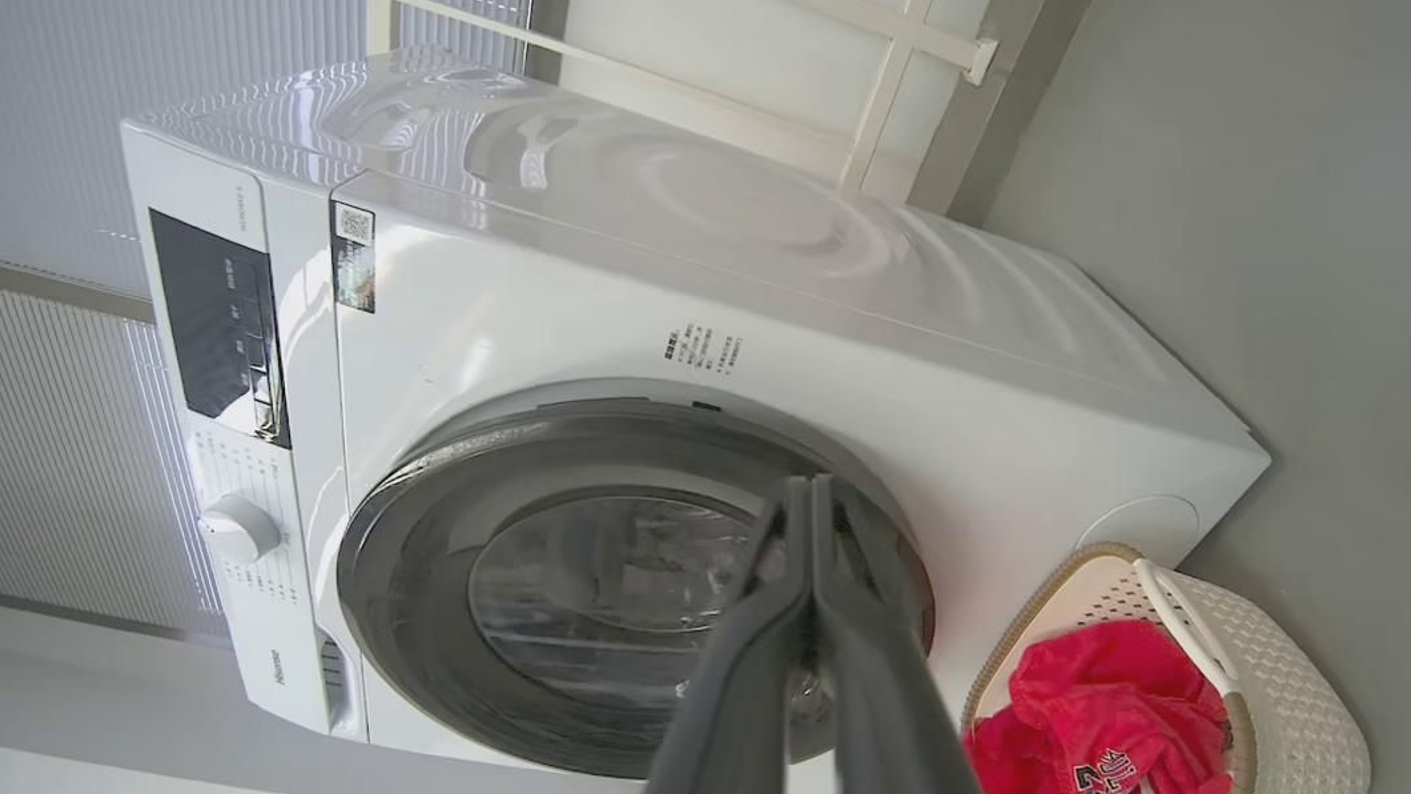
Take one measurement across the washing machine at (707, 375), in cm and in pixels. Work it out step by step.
Physical size ≈ 81.3 cm
Edge pixels: (194, 482), (1103, 293)
Apparent size = √((1103 - 194)² + (482 - 293)²) = 928 px
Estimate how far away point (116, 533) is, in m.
1.594
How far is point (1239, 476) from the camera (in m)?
0.500
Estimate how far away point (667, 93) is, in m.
1.157
